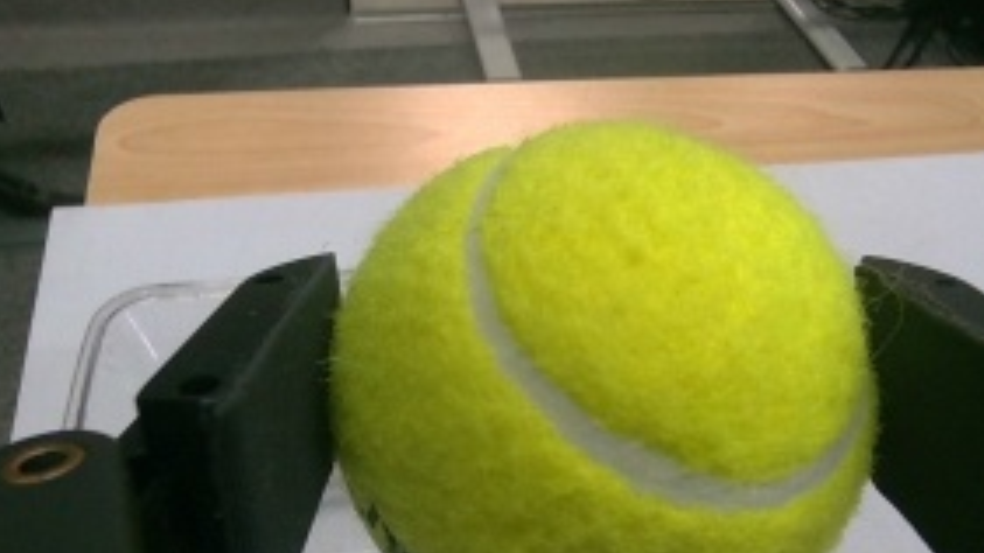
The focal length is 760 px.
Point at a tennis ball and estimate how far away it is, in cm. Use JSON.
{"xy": [604, 393], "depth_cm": 6.4}
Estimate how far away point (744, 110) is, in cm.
39.9
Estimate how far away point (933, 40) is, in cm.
185.5
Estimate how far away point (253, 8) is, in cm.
155.5
